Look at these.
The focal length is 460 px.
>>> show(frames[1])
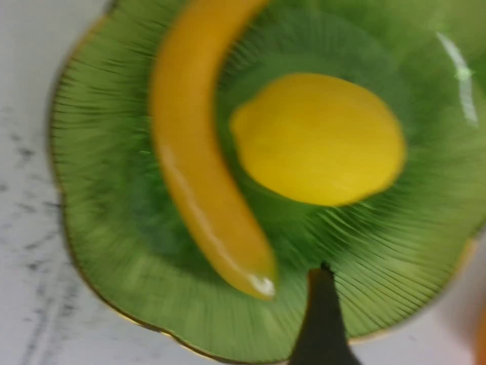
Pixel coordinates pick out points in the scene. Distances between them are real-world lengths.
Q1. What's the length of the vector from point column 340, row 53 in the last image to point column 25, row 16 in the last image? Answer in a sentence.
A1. The actual distance between point column 340, row 53 in the last image and point column 25, row 16 in the last image is close to 18.4 cm.

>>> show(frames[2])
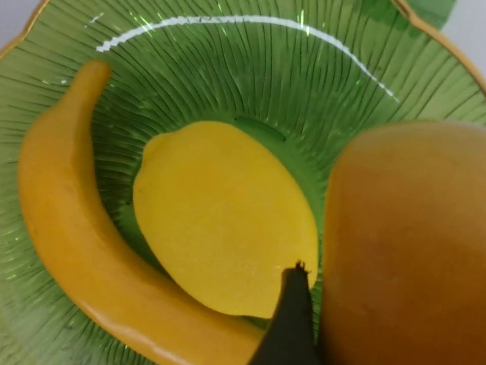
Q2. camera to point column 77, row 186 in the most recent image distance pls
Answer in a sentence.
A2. The camera sees point column 77, row 186 in the most recent image at a depth of 19.7 cm.

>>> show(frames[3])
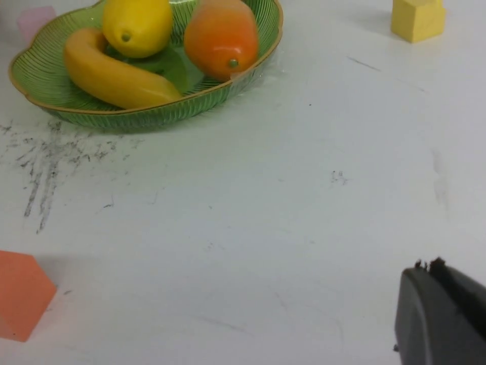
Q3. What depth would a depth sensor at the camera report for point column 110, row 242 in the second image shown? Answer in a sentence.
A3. The photo places point column 110, row 242 in the second image shown at a depth of 19.6 cm.

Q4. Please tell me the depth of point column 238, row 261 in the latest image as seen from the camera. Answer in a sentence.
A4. Along the camera's viewing axis, point column 238, row 261 in the latest image is 27.4 cm out.

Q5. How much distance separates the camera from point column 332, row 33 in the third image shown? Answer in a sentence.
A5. The distance between the camera and point column 332, row 33 in the third image shown comes out to 47.0 cm.

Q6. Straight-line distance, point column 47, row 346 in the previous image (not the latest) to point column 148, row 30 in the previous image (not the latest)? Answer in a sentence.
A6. Measured in 3D, the distance from point column 47, row 346 in the previous image (not the latest) to point column 148, row 30 in the previous image (not the latest) is 16.7 cm.

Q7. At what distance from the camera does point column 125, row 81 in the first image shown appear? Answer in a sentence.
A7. The range from the camera to point column 125, row 81 in the first image shown is 25.7 cm.

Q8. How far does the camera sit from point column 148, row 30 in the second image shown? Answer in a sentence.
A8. As far as I can tell, point column 148, row 30 in the second image shown is 22.3 cm from the camera.

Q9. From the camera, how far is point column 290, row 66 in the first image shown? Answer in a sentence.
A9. Point column 290, row 66 in the first image shown sits 27.0 cm from the camera.

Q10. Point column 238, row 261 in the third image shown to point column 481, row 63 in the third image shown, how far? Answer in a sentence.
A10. The straight-line distance between point column 238, row 261 in the third image shown and point column 481, row 63 in the third image shown is 28.1 cm.

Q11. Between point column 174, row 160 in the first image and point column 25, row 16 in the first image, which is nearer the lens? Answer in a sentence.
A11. Between point column 25, row 16 in the first image and point column 174, row 160 in the first image, the one more in the foreground is point column 174, row 160 in the first image.

